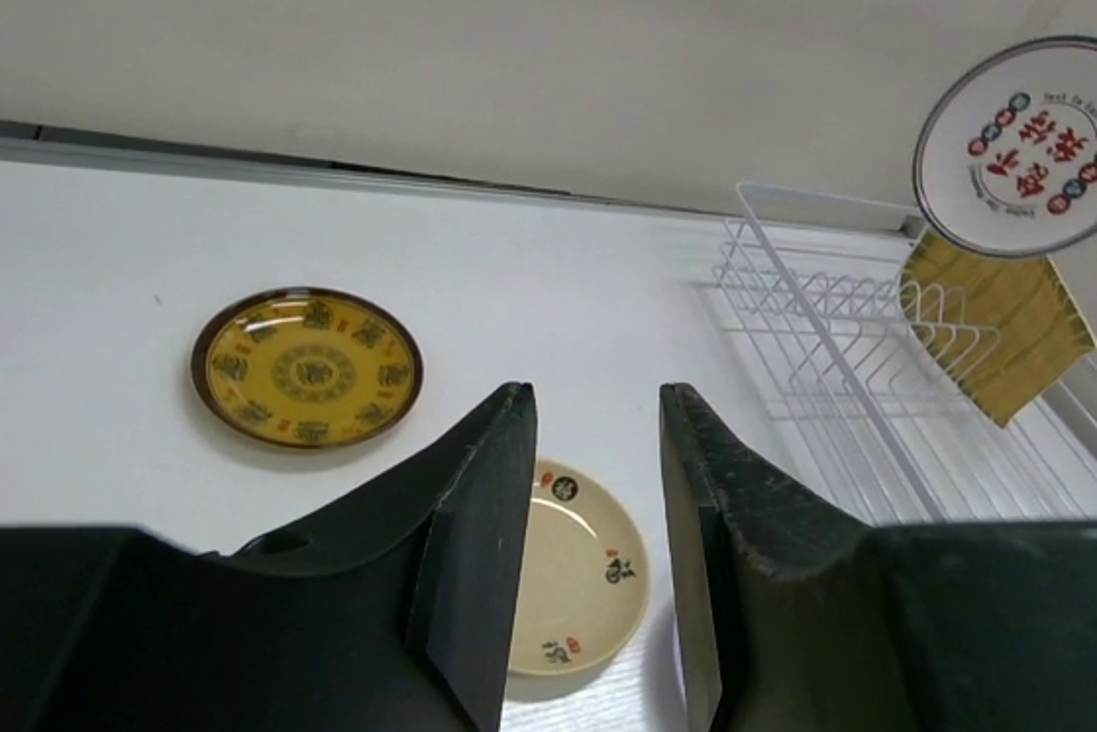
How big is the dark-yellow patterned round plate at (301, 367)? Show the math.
Physical size ≈ 14.2 cm
Opposite edges: (191, 367), (420, 367)
Size in pixels = 420 - 191 = 229 px
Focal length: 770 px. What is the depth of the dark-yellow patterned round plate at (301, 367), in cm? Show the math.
Distance from the camera = focal length × physical size / size in pixels = 770 × 14.2 / 229 = 47.7 cm
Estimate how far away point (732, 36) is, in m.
0.774
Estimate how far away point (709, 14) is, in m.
0.748
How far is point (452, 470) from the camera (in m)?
0.097
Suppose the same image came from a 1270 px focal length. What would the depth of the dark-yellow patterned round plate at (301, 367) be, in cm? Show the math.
Distance from the camera = focal length × physical size / size in pixels = 1270 × 14.2 / 229 = 78.8 cm
